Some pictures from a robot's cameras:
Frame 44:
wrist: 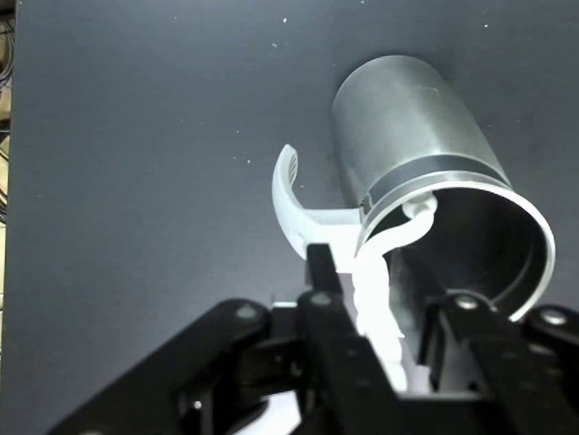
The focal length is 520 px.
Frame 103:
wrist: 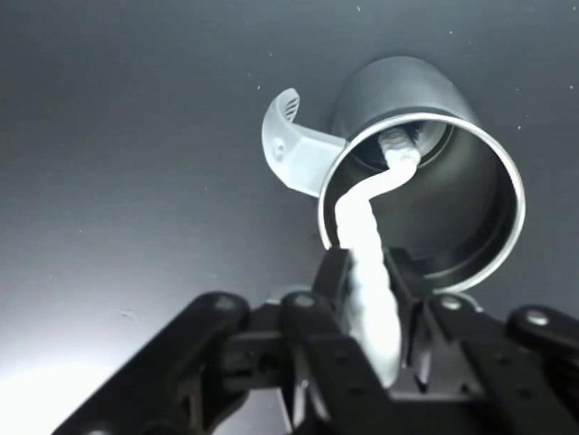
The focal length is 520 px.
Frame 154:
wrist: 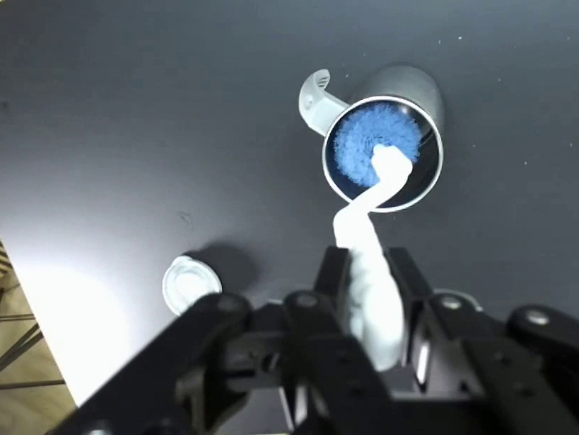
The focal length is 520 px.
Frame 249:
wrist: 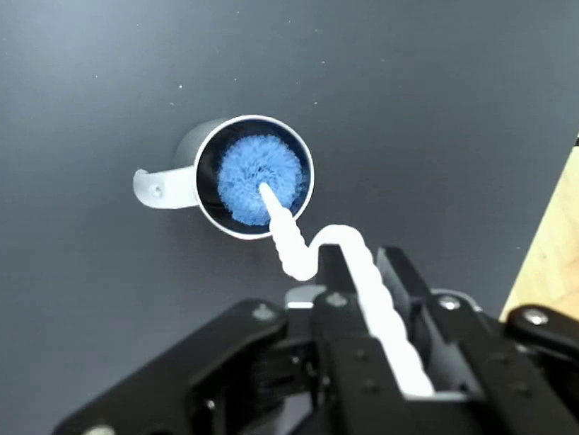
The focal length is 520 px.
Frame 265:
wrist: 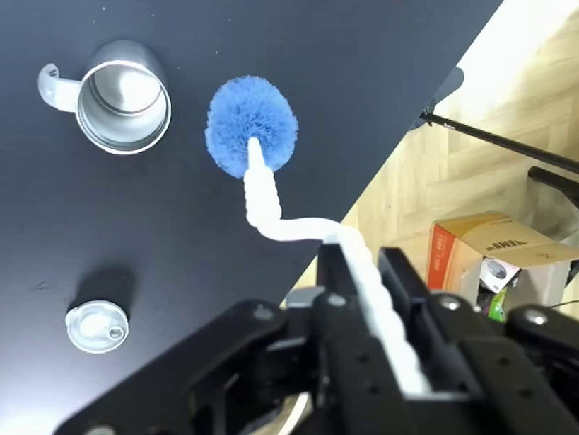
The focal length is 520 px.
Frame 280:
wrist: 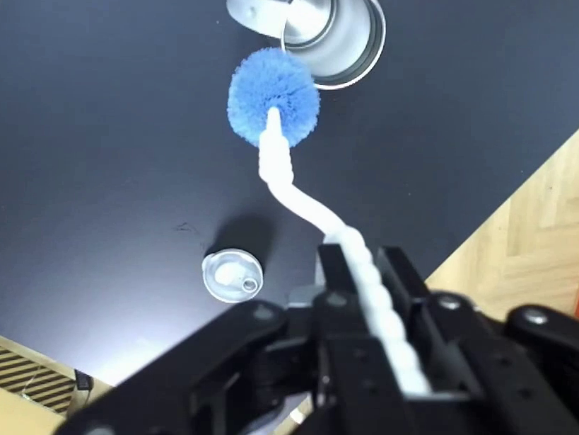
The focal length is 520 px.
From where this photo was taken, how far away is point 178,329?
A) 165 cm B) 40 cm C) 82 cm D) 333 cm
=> C
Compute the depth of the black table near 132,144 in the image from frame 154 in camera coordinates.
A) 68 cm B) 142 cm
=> A
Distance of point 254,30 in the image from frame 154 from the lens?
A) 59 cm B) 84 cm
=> A
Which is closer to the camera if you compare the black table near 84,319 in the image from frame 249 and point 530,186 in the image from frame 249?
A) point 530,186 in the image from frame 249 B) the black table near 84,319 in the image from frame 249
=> B
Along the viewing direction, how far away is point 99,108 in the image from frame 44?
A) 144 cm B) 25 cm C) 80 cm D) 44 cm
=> D
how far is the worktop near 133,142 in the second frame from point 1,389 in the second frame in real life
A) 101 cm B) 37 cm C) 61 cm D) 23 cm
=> B
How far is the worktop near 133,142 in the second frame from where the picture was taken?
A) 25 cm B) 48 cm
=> B
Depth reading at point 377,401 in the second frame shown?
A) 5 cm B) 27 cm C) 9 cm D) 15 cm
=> C
